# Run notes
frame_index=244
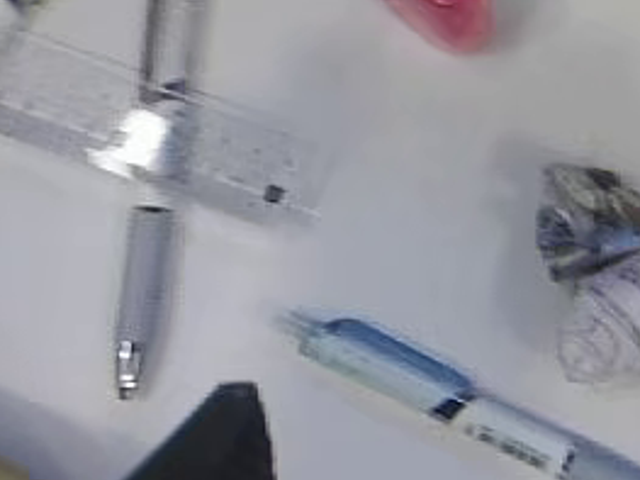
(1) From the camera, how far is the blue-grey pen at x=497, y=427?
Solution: around 0.339 meters
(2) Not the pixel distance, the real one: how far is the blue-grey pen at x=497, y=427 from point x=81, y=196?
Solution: around 0.144 meters
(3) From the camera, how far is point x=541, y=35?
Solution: around 0.371 meters
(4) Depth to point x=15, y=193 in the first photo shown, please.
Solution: around 0.382 meters
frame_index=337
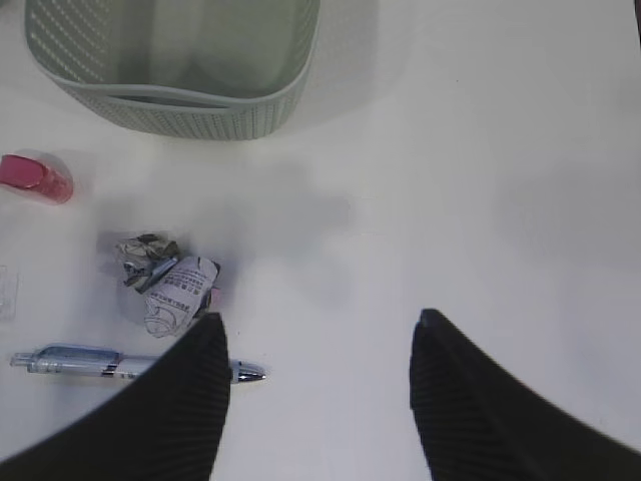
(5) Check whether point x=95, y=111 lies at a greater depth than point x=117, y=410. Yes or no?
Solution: yes
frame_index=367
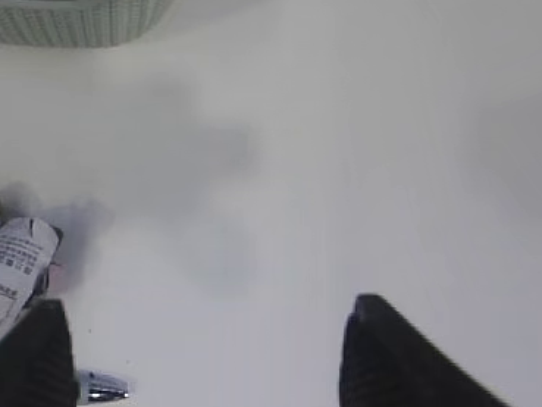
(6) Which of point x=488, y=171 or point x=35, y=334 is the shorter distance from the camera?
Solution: point x=35, y=334
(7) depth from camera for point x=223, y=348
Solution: around 0.320 meters
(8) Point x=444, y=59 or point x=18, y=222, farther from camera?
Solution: point x=444, y=59
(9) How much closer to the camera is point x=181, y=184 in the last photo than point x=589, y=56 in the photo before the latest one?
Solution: 0.050 meters
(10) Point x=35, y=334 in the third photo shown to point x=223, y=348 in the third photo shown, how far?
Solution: around 0.225 meters
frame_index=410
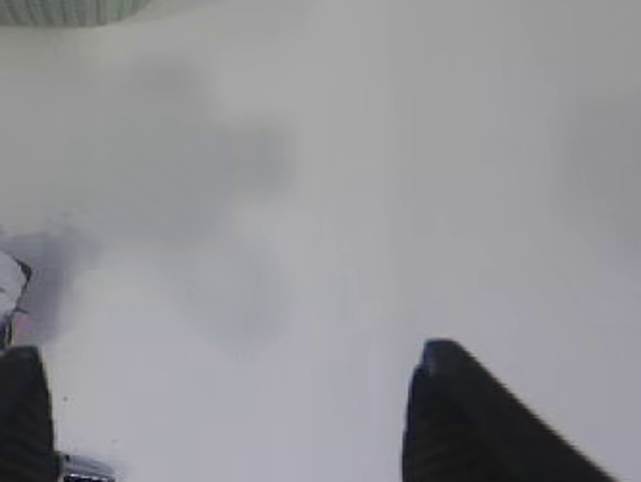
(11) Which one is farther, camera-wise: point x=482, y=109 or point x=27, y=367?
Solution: point x=482, y=109
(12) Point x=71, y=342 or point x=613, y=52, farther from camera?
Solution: point x=613, y=52
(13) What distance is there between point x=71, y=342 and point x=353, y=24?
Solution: around 0.154 meters
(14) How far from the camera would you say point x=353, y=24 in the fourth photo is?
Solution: around 0.351 meters
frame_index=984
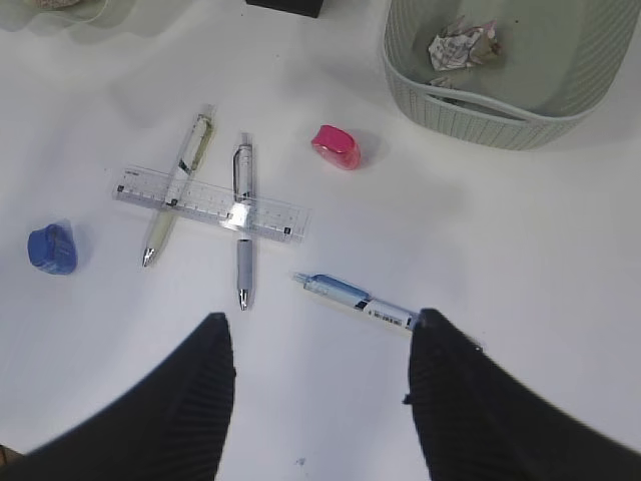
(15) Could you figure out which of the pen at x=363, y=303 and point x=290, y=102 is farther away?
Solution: point x=290, y=102
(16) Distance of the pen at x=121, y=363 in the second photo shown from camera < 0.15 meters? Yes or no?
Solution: no
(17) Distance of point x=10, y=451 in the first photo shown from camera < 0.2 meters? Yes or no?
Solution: no
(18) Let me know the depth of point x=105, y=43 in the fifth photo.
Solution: around 0.470 meters
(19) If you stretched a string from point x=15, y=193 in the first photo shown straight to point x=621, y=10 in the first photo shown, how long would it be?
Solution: around 0.196 meters
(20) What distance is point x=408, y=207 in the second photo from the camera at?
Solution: around 0.342 meters
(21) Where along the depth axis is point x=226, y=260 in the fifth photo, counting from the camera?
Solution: around 0.403 meters
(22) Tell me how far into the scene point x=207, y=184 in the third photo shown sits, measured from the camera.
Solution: around 0.331 meters
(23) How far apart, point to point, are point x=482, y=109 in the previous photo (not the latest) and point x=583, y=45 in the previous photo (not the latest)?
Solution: around 0.049 meters
